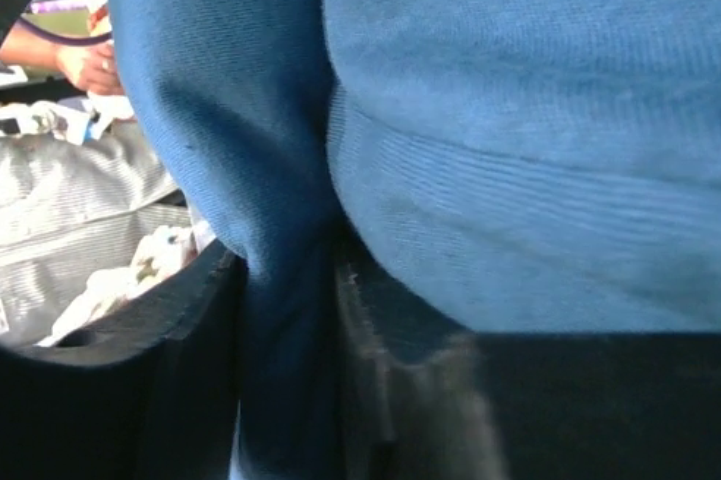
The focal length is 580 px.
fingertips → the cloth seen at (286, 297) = 3.7 cm
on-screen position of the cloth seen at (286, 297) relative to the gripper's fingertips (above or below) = below
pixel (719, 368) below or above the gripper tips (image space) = below
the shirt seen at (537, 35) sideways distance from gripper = right: 3.4 cm
